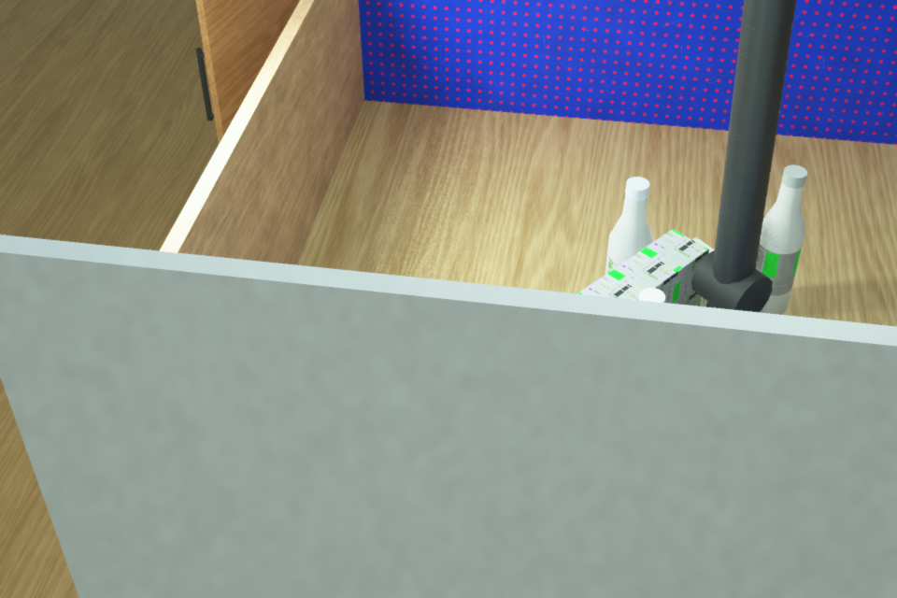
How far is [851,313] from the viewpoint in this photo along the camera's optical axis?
5.586ft

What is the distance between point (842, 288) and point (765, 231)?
20.6cm

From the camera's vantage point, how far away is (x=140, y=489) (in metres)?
1.05

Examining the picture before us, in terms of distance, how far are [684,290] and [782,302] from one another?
0.24 meters

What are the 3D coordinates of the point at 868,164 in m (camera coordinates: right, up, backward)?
(0.701, 0.224, -1.983)

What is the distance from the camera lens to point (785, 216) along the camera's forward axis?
1.60 meters

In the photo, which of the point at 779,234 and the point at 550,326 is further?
the point at 779,234

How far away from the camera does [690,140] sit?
204.2 cm

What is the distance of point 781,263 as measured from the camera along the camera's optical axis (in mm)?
1633

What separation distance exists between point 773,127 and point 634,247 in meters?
0.34

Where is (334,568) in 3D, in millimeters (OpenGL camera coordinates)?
(-104, -244, -1077)

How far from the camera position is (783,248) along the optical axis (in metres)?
1.62

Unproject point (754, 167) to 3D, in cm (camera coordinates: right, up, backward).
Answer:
(33.7, 14.4, -130.8)

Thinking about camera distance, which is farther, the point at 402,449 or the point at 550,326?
the point at 402,449

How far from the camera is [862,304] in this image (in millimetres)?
1718

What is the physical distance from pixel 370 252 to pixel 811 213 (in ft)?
2.30

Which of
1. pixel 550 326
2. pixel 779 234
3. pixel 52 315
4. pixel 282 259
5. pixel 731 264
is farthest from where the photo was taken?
pixel 282 259

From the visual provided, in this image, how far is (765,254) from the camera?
5.369 ft

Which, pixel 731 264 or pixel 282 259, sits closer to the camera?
pixel 731 264

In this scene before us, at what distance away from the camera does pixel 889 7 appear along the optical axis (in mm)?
1873

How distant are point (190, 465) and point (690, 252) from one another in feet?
2.47

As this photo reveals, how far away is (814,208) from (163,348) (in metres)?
1.27

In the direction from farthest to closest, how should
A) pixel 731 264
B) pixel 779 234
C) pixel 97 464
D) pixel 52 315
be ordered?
pixel 779 234 → pixel 731 264 → pixel 97 464 → pixel 52 315
